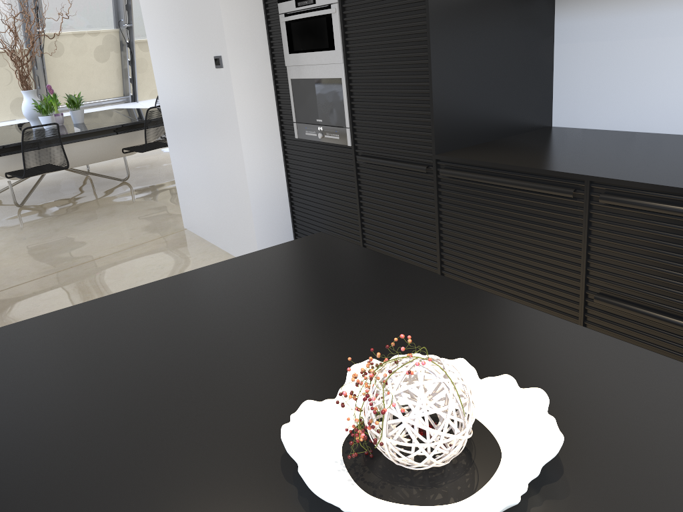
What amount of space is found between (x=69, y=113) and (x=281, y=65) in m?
7.23

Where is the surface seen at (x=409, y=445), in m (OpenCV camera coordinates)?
(0.08, 0.22, 0.69)

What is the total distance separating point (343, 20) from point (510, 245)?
4.60 ft

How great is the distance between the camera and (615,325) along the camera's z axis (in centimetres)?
210

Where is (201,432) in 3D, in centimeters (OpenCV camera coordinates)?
(-20, 26, 86)

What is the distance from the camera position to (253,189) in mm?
3725

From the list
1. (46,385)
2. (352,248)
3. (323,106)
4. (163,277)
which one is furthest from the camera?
(163,277)

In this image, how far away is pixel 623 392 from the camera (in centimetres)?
85

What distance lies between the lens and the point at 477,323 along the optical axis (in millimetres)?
1090

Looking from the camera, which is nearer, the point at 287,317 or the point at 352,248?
the point at 287,317

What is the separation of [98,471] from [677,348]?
1.83 meters

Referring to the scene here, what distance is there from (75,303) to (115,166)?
5354 mm

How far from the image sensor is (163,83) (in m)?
4.54

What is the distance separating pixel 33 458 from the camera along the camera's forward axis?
2.75ft

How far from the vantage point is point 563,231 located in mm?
2177

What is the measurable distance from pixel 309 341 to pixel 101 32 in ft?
32.8

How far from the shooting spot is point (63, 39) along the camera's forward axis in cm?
914

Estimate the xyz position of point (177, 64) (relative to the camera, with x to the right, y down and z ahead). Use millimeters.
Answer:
(-1160, -1353, 4174)

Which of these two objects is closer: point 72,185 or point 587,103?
point 587,103

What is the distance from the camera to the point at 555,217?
2.20 meters

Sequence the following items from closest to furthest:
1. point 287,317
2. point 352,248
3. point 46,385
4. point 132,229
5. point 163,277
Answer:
point 46,385 → point 287,317 → point 352,248 → point 163,277 → point 132,229

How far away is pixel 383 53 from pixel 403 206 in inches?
28.5

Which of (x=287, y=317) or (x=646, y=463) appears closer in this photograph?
(x=646, y=463)
